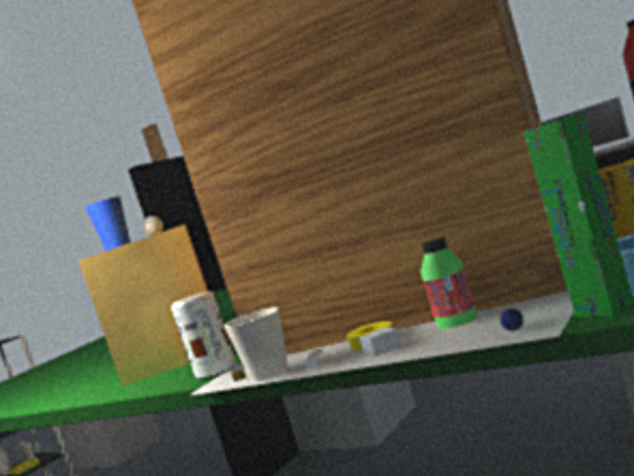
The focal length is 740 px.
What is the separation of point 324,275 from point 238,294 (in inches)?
5.40

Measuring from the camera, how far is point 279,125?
1.04 m

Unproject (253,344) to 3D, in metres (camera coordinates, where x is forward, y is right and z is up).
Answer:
(0.960, -0.082, -0.138)

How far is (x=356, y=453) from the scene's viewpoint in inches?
107.23

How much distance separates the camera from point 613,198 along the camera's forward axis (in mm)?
1085

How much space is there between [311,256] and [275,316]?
0.12m

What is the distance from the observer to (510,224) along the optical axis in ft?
3.19

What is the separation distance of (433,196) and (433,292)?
0.421ft

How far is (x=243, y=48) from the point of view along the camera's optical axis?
3.410 feet

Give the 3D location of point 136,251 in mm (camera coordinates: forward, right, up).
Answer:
(1260, -311, -23)

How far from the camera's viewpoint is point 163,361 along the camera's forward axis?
1.27m

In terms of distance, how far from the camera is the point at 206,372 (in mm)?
1090

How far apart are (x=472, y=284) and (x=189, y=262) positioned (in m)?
0.51

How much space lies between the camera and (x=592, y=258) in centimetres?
79.6

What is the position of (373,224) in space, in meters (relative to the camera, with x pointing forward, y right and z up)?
(1.024, 0.075, 0.018)

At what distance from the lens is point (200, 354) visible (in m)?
1.09
